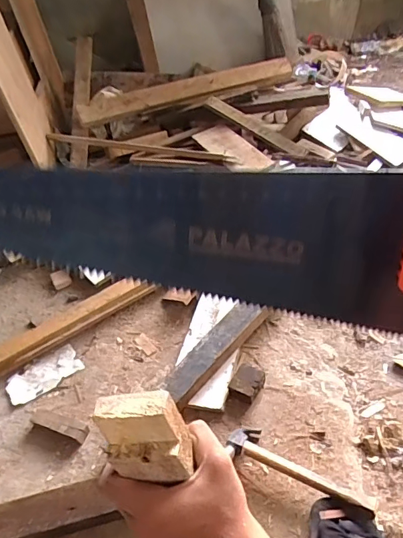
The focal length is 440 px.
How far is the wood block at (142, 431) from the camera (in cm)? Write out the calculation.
Endpoints: (102, 436), (191, 437)
Physical span ~ 6.5 cm
Span in the image = sqrt((191 - 102)**2 + (437 - 436)**2) = 89 px
Distance from the camera = focal length * physical span / span in the image = 440 * 6.5 / 89 = 32.1 cm
